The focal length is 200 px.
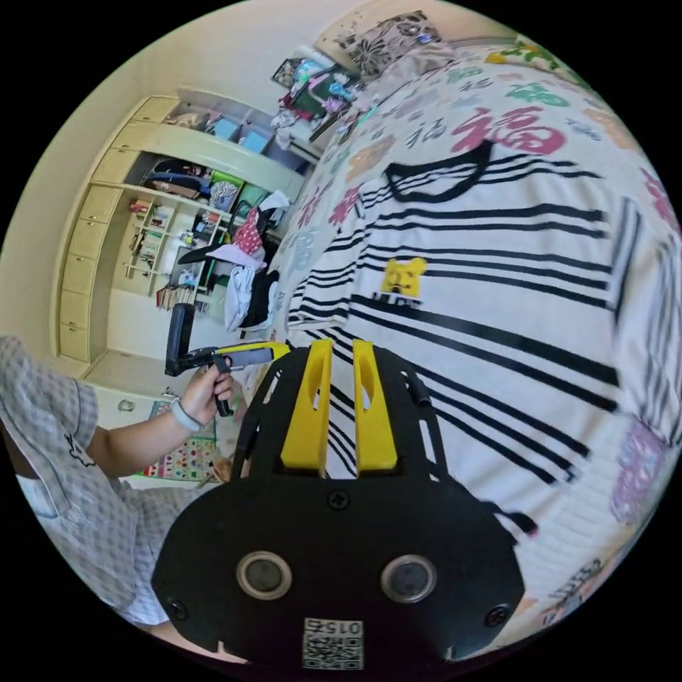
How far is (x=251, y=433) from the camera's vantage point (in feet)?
0.22

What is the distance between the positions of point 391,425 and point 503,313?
164 millimetres

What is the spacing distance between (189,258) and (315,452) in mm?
1593

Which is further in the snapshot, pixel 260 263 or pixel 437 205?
pixel 260 263

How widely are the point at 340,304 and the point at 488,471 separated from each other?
1.006 feet

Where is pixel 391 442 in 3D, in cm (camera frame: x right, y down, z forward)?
(1.7, 3.4, 6.5)

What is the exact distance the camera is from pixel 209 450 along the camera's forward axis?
4.699 feet

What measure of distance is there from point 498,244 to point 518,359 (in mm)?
120

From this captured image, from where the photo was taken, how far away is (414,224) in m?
0.24

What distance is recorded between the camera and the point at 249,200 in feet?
6.03

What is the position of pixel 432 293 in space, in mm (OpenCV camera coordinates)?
(104, -60, 210)

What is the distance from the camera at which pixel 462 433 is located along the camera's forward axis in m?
0.16

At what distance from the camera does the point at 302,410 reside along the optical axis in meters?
0.07

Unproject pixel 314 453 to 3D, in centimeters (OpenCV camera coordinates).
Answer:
(-0.9, 3.6, 6.1)

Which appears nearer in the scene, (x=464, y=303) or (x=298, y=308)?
(x=464, y=303)

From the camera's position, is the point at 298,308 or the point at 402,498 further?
the point at 298,308

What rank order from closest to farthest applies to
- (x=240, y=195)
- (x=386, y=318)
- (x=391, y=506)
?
(x=391, y=506) → (x=386, y=318) → (x=240, y=195)

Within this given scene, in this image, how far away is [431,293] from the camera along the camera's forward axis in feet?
0.69

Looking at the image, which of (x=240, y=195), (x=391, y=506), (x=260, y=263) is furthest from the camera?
(x=240, y=195)

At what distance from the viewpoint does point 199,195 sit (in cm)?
155.5

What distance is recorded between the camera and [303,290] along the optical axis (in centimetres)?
46.6

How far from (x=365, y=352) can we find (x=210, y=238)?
256.8cm

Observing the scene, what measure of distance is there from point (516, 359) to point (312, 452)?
179mm
